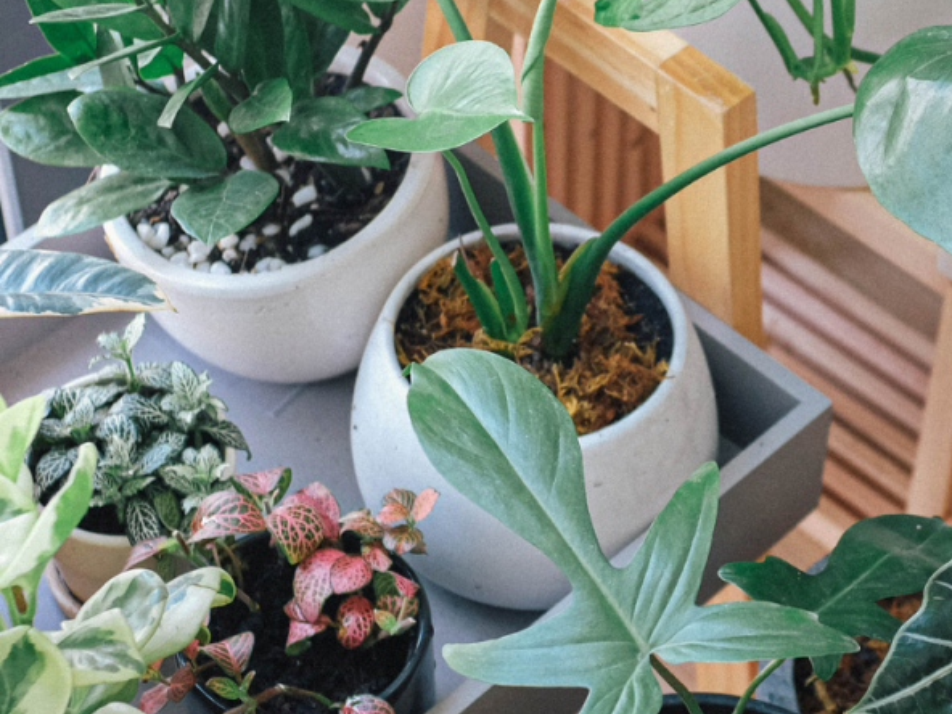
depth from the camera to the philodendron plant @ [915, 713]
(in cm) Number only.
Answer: 92.1
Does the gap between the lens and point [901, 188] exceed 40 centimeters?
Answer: yes
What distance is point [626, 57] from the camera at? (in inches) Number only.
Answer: 43.8
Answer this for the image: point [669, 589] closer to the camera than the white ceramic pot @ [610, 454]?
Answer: yes
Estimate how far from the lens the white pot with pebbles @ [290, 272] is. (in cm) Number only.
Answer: 106.1
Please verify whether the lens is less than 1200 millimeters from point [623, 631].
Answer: yes
